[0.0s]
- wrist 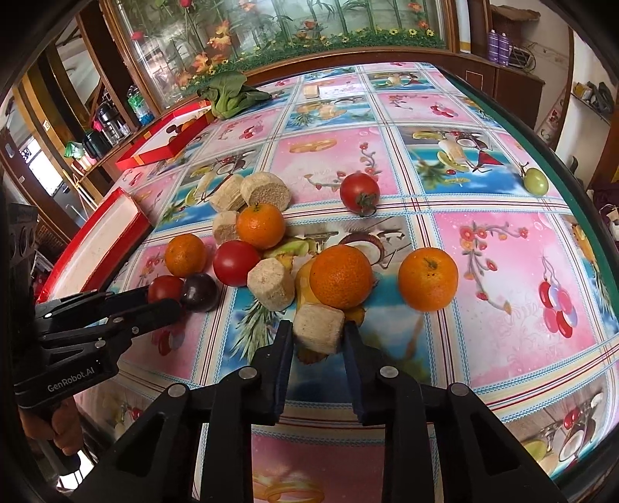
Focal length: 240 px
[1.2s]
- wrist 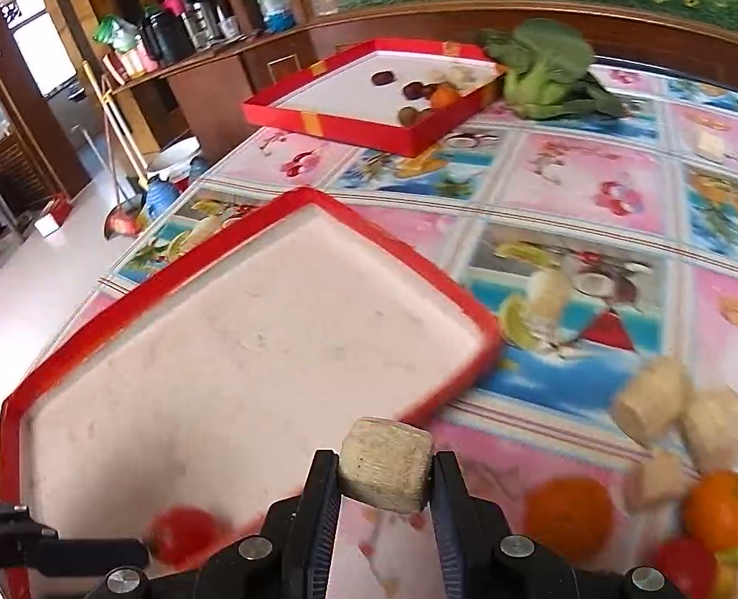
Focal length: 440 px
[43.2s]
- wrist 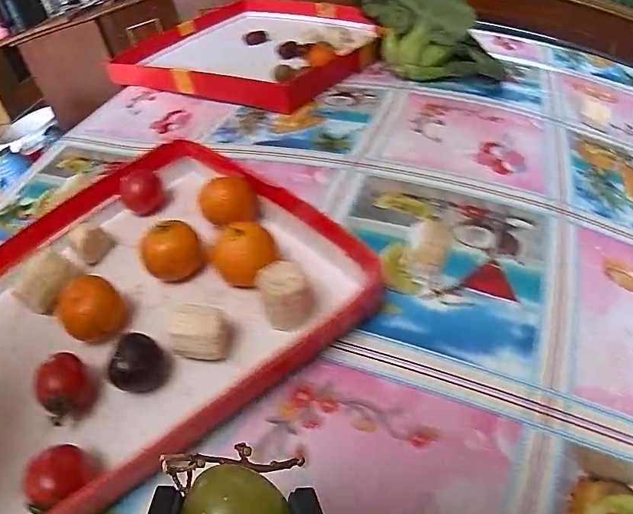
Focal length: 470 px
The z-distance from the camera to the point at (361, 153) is 0.345 m.
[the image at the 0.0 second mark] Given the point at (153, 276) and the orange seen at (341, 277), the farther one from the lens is the point at (153, 276).
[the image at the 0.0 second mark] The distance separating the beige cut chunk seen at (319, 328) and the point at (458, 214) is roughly 0.135 m.
